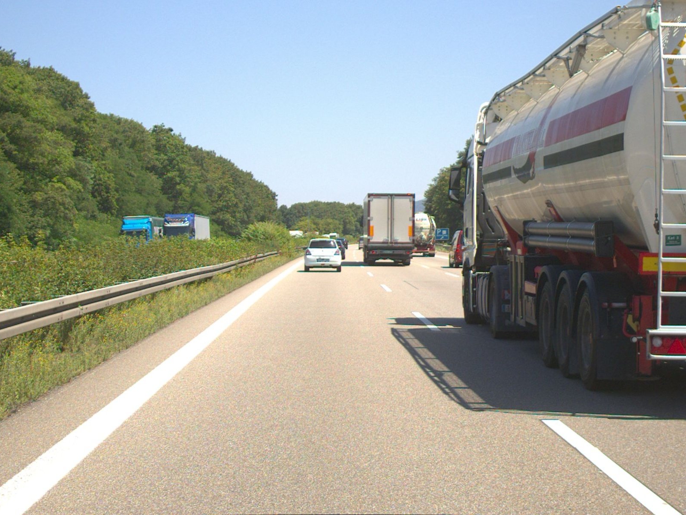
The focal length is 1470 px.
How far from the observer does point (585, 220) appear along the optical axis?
646 inches

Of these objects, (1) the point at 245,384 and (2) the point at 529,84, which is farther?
(2) the point at 529,84

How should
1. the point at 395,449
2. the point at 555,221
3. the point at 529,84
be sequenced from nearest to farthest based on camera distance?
the point at 395,449
the point at 555,221
the point at 529,84

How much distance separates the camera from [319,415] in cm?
1274

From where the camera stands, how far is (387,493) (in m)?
8.74

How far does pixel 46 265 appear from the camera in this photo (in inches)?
846

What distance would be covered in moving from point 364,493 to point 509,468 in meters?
1.41

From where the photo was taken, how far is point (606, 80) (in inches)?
611

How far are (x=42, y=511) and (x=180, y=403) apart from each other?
5361 mm

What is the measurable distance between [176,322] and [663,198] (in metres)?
13.8

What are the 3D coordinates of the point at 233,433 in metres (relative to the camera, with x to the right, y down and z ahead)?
(-0.84, 1.33, 11.21)

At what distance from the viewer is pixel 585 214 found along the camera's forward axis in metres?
16.4

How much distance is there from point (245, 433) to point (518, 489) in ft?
10.0

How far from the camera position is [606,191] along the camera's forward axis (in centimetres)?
1453

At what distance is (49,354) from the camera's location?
14.8 m

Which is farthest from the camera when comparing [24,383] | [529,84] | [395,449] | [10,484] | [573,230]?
[529,84]

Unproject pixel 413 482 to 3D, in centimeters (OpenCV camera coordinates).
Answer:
(44, 140, 922)

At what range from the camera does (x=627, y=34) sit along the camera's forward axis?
14791 millimetres

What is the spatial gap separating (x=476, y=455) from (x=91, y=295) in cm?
1017

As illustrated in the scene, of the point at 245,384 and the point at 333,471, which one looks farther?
the point at 245,384

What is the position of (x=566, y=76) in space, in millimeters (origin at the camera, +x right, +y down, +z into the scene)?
(2894, -2323, 19013)

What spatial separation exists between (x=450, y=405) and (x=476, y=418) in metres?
0.90

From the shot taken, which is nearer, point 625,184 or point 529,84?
point 625,184
